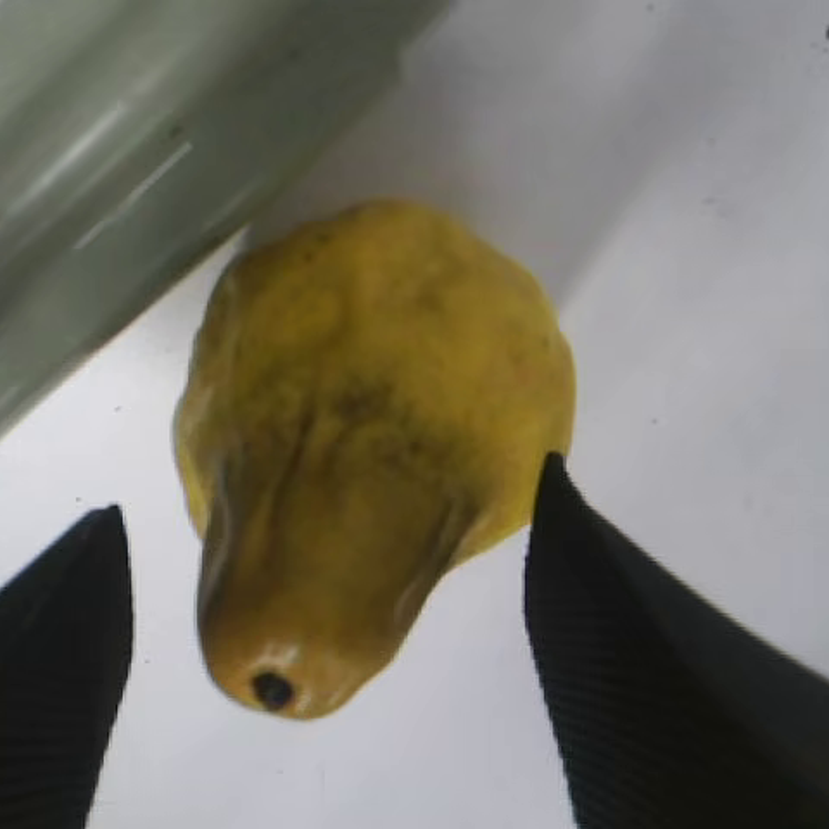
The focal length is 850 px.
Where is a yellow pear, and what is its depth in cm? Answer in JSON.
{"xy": [375, 406], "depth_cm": 12.1}
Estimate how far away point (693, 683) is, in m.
0.08
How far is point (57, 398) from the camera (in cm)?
18.2
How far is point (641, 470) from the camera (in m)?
0.20
